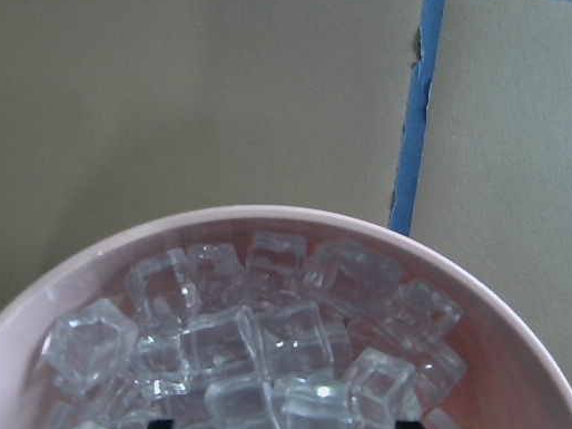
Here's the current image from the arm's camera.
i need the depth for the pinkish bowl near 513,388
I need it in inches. about 6.6 in
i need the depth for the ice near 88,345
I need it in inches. about 7.2 in
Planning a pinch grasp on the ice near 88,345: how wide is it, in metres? about 0.031 m
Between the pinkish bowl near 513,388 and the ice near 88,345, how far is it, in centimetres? about 14.4 cm
